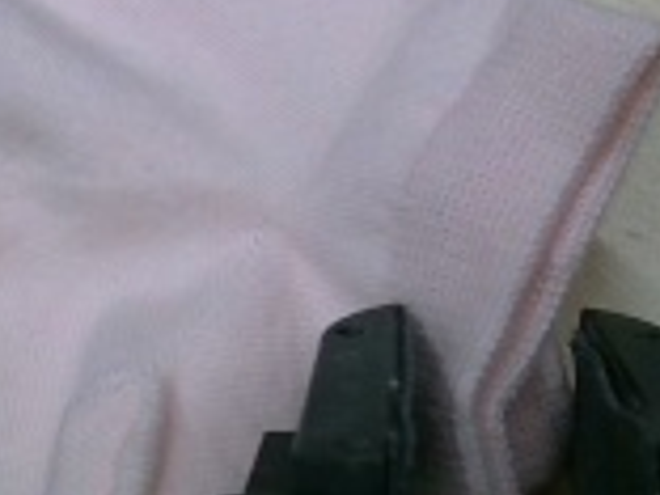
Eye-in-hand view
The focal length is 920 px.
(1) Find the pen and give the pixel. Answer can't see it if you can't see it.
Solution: can't see it
(2) How far is the ribbed cuff seen at x=535, y=141 from me, looking through this camera in inches? Tell me briefly. Answer can't see it if you can't see it.
Solution: About 3.4 inches.
(3) Distance, the spot at pixel x=6, y=112 to the spot at pixel x=463, y=200 in inches? Tell me briefly.
Solution: approx 2.5 inches
